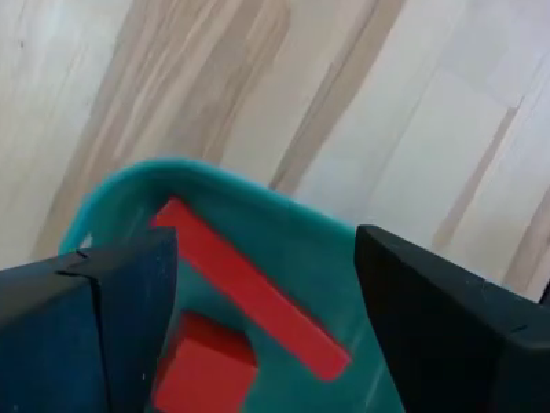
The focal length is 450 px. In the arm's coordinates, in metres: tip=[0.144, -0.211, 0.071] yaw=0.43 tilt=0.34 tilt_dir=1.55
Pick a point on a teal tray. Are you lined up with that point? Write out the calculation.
Teal tray: at (294, 241)
Spot straight below the gripper: (222, 206)
Offset right in the picture: about 0.033 m
Offset up in the picture: about -0.016 m
Picture right, in the arm's axes = (cos(yaw), sin(yaw)) = (cos(0.43), sin(0.43)) = (0.909, 0.417)
Picture up, in the arm's axes = (-sin(yaw), cos(yaw)) = (-0.417, 0.909)
Move = offset right * picture right + offset up * picture up = 0.033 * (0.909, 0.417) + (-0.016) * (-0.417, 0.909) = (0.037, -0.001) m
Target = tip + move = (0.144, -0.211) + (0.037, -0.001) = (0.181, -0.212) m
Length of the move = sqrt(0.037^2 + (-0.001)^2) = 0.037 m
Lined up (within 0.02 m)? 0.037 >= 0.02, so no
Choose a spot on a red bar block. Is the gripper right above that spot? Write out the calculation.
Red bar block: at (220, 263)
Spot straight below the gripper: (222, 206)
Offset right in the picture: about -0.002 m
Offset up in the picture: about -0.021 m
Picture right, in the arm's axes = (cos(yaw), sin(yaw)) = (cos(0.43), sin(0.43)) = (0.909, 0.417)
Picture up, in the arm's axes = (-sin(yaw), cos(yaw)) = (-0.417, 0.909)
Move = offset right * picture right + offset up * picture up = -0.002 * (0.909, 0.417) + (-0.021) * (-0.417, 0.909) = (0.007, -0.020) m
Target = tip + move = (0.144, -0.211) + (0.007, -0.020) = (0.151, -0.231) m
Length of the move = sqrt(0.007^2 + (-0.020)^2) = 0.021 m
Lined up (within 0.02 m)? 0.021 >= 0.02, so no
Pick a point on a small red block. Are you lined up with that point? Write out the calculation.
Small red block: at (209, 364)
Spot straight below the gripper: (222, 206)
Offset right in the picture: about -0.008 m
Offset up in the picture: about -0.056 m
Picture right, in the arm's axes = (cos(yaw), sin(yaw)) = (cos(0.43), sin(0.43)) = (0.909, 0.417)
Picture up, in the arm's axes = (-sin(yaw), cos(yaw)) = (-0.417, 0.909)
Move = offset right * picture right + offset up * picture up = -0.008 * (0.909, 0.417) + (-0.056) * (-0.417, 0.909) = (0.016, -0.054) m
Target = tip + move = (0.144, -0.211) + (0.016, -0.054) = (0.160, -0.265) m
Length of the move = sqrt(0.016^2 + (-0.054)^2) = 0.056 m
Lined up (within 0.02 m)? 0.056 >= 0.02, so no
